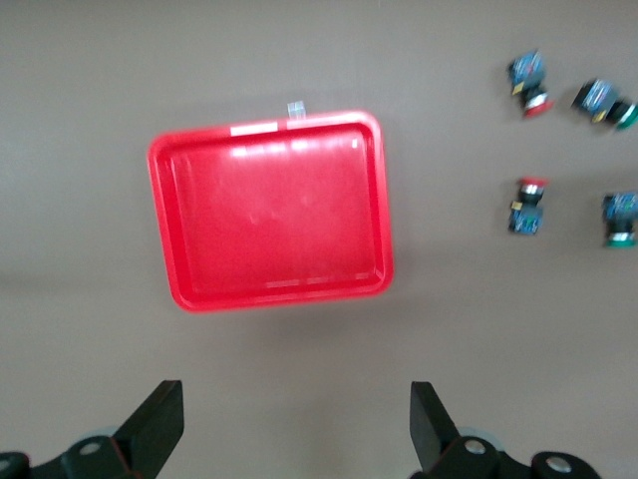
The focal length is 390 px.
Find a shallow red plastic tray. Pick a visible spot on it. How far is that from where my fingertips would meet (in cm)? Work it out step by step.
Where the fingertips would meet: pixel (297, 390), depth ≈ 16.4 cm
Shallow red plastic tray: pixel (273, 214), depth ≈ 57.8 cm
Ahead = object depth - fingertip depth = 57.8 - 16.4 = 41.4 cm
Right of the fingertips ≈ -6.2 cm
Down from the fingertips ≈ -10.7 cm
Total distance = sqrt(ahead^2 + right^2 + down^2) = sqrt(41.4^2 + (-6.2)^2 + (-10.7)^2) = 43.2 cm
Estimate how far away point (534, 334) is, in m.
0.603
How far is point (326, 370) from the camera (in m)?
0.620
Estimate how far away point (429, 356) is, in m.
0.612
